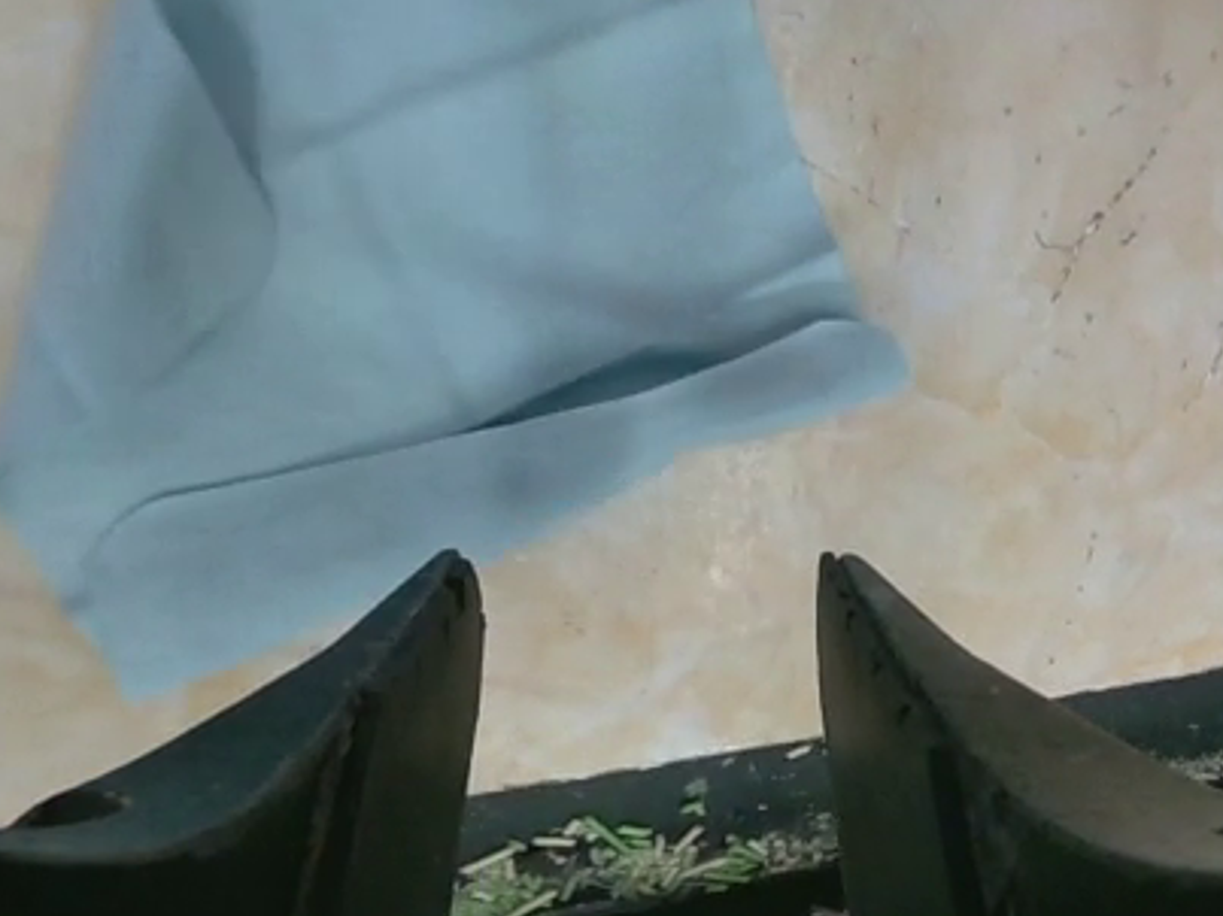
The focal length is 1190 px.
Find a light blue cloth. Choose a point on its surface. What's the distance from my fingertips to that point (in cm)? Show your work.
Where the fingertips would meet: pixel (648, 582), depth ≈ 14.9 cm
Light blue cloth: pixel (438, 232), depth ≈ 18.1 cm
Ahead = object depth - fingertip depth = 18.1 - 14.9 = 3.2 cm
Right of the fingertips ≈ -3.2 cm
Down from the fingertips ≈ -4.9 cm
Total distance = sqrt(ahead^2 + right^2 + down^2) = sqrt(3.2^2 + (-3.2)^2 + (-4.9)^2) = 6.7 cm
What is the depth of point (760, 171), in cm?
19.2
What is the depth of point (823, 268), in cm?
20.0
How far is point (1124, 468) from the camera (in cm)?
22.9
